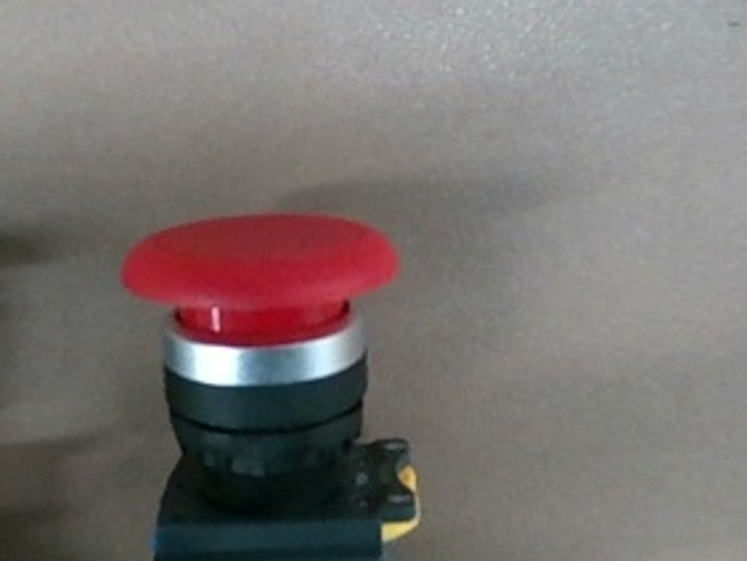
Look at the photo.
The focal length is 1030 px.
true length of the red button ... 0.04 metres.
camera-to-red button distance ... 0.14 metres.
